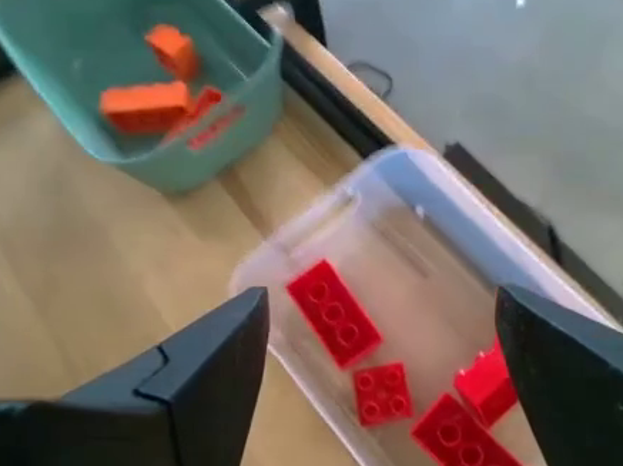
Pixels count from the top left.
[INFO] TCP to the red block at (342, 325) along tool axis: 14.7 centimeters
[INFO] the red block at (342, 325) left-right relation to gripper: left
